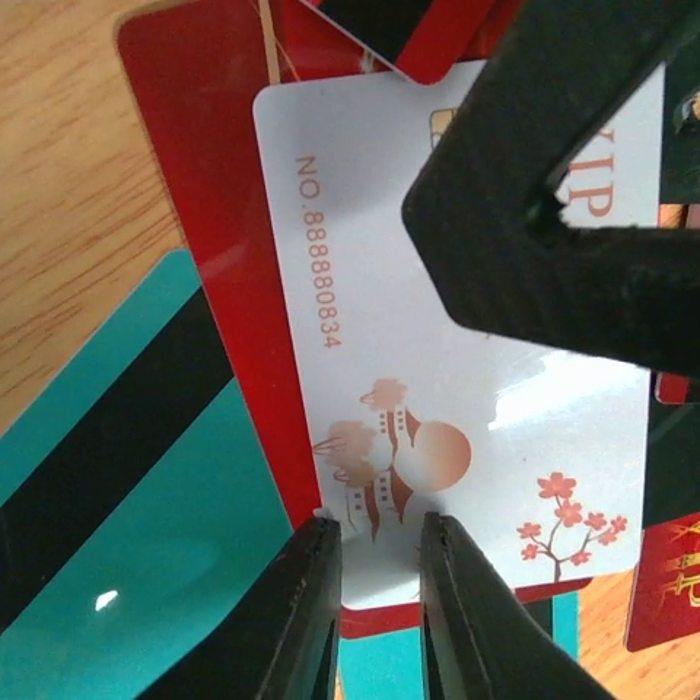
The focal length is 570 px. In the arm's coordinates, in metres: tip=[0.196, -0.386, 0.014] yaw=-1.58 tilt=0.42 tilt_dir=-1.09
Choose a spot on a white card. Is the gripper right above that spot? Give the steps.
White card: pixel (442, 416)
Going straight down, the gripper lands at: (380, 546)
Gap right in the picture ≈ 0.010 m
Gap up in the picture ≈ 0.022 m
Picture right, in the arm's axes = (cos(yaw), sin(yaw)) = (cos(-1.58), sin(-1.58)) = (-0.009, -1.000)
Picture up, in the arm's axes = (-sin(yaw), cos(yaw)) = (1.000, -0.009)
Move = gap right · picture right + gap up · picture up = 0.010 · (-0.009, -1.000) + 0.022 · (1.000, -0.009) = (0.022, -0.010) m
New position = tip + move = (0.196, -0.386) + (0.022, -0.010) = (0.218, -0.396) m
Distance to move = √(0.022² + (-0.010)²) = 0.024 m
Lined up (within 0.02 m)? 0.024 ≥ 0.02, so no
